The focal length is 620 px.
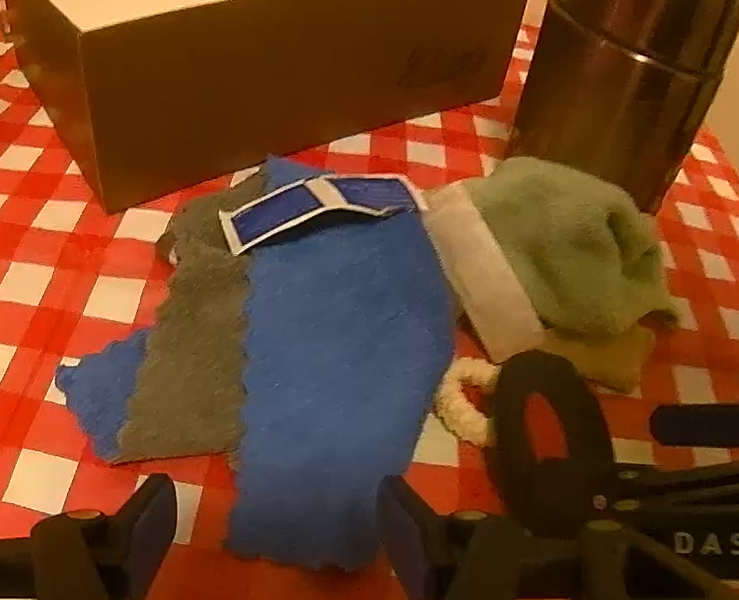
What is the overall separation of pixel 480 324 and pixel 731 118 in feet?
2.033

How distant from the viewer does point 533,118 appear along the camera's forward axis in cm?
35.0

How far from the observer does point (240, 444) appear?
23.7cm

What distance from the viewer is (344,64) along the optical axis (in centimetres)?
36.4

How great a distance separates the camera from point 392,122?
0.436 meters

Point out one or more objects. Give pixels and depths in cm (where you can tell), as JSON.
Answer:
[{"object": "white band", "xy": [485, 274]}, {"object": "dark metal flask", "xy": [625, 54], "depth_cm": 28.1}, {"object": "open brown box", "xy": [260, 60], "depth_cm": 32.3}]

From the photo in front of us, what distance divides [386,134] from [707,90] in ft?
0.727

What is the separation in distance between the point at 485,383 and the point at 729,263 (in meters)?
0.251

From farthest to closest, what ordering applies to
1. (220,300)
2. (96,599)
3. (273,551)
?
(220,300) > (273,551) > (96,599)

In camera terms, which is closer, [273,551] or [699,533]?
[699,533]

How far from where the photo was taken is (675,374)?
12.74 inches

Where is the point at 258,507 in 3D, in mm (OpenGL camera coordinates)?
(-41, -79, -224)

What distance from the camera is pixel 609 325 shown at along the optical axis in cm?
28.9

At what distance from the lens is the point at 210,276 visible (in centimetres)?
24.6

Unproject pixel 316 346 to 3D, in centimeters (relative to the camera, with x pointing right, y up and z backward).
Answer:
(-2.1, -1.8, -23.9)

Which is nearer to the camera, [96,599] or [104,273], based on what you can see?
[96,599]

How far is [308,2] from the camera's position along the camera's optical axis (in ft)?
1.026

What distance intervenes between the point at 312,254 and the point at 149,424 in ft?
0.318
